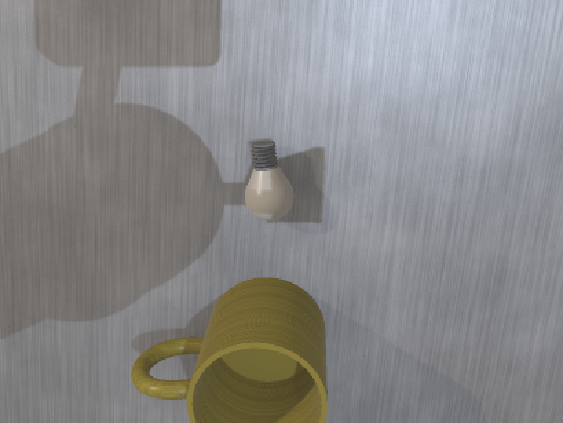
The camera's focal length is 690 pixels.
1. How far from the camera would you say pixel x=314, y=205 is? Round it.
0.40 meters
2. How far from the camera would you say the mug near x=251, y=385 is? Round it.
0.43 meters
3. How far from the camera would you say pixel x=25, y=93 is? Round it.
0.39 meters
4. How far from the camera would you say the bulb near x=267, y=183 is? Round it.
0.37 meters
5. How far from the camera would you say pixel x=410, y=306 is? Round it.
0.42 meters
